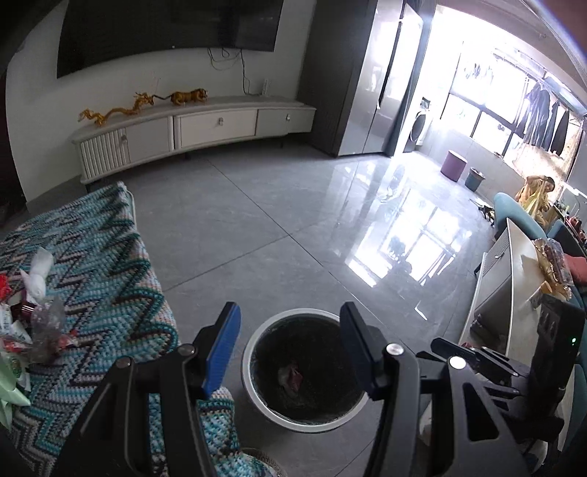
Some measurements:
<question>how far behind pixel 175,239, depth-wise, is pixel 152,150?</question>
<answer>20.8cm</answer>
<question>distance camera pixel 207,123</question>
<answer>121.3cm</answer>
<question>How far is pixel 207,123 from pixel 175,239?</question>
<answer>82.8cm</answer>
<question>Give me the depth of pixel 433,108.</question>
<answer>246.2cm</answer>
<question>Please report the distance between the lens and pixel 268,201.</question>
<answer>117.8cm</answer>
